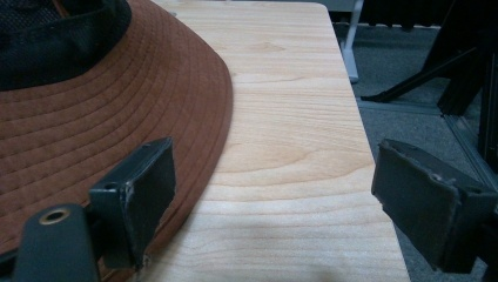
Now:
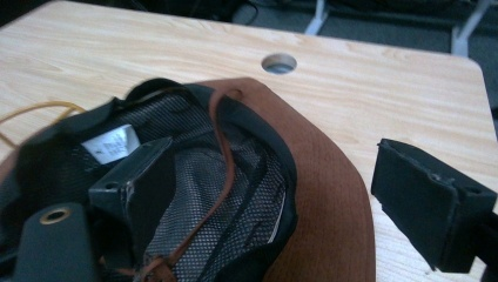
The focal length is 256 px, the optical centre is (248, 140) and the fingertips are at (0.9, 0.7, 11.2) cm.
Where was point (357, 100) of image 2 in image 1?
[227, 28]
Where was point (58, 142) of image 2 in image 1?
out of view
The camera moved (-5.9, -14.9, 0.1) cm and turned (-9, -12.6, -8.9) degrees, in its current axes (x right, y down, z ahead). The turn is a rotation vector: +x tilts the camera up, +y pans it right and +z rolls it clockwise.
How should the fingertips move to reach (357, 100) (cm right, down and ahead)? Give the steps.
Same point in image 1: (227, 28)
Lens distortion: small
With the camera's turn undone = (227, 28) rotated by (9, 12.6, 8.9) degrees = (307, -24)
Disparity in y = -24 - 100 = -124 px
Pixels from centre = -24 - 140 = -164 px
Depth = (focal length · move down - pixels from centre · move ahead) / disparity = (256 · (-14.9) - (-164) · 0.1) / (-124) = (-3814.4 - (-16.4)) / (-124) = -3798 / (-124) = 30.6 cm
Right of the camera = (x - centre x) · depth / focal length = (357 - 248) · 30.6 / 256 = 13.0 cm
Down from the camera = (y - centre y) · depth / focal length = (100 - 140) · 30.6 / 256 = -4.8 cm
From the fingertips = (right, down, depth) - fingertips = (13.0, -4.8, 30.6) - (0.9, 0.7, 11.2) = (12.1, -5.5, 19.4) cm
Is that point where the fingertips would close? no
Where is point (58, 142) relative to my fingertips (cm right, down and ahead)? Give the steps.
Same point in image 1: out of view, so can't triangulate
Depth ≈ 20.3 cm
Right of the camera ≈ -15.3 cm
Down from the camera ≈ 0.2 cm
From the fingertips = (right, down, depth) - fingertips = (-15.3, 0.2, 20.3) - (0.9, 0.7, 11.2) = (-16.2, -0.5, 9.1) cm
Is that point where the fingertips would close? no
